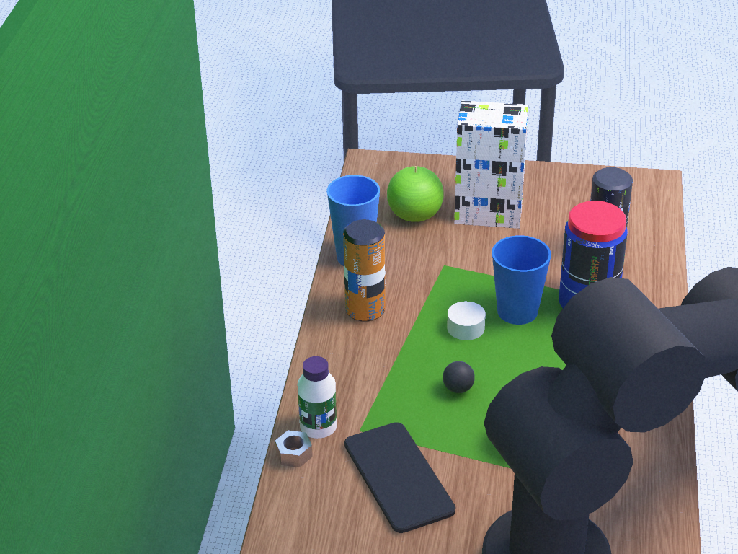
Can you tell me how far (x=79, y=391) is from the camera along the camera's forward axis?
173.8 cm

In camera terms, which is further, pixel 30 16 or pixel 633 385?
pixel 30 16

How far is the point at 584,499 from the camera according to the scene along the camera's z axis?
1.451 meters

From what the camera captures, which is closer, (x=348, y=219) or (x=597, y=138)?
(x=348, y=219)

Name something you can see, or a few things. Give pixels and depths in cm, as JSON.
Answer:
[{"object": "cup", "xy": [519, 277], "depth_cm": 185.8}, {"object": "box", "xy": [490, 164], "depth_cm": 202.2}]

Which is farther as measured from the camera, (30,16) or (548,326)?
(548,326)

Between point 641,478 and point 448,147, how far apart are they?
178.2 centimetres

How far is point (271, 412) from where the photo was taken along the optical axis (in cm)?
271.6

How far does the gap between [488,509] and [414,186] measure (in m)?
0.552

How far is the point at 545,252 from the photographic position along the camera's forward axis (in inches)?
74.53

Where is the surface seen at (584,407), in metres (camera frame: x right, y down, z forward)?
(0.210, 0.126, 1.420)

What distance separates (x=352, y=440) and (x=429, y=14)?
1411mm

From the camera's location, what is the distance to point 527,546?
5.008 ft

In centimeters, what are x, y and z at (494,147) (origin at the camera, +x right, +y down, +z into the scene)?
(17.1, -17.7, 200.4)

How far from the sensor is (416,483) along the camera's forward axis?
1.690 meters

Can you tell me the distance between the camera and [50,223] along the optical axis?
159.1 cm

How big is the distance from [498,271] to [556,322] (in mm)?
423

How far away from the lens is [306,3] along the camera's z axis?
3949 mm
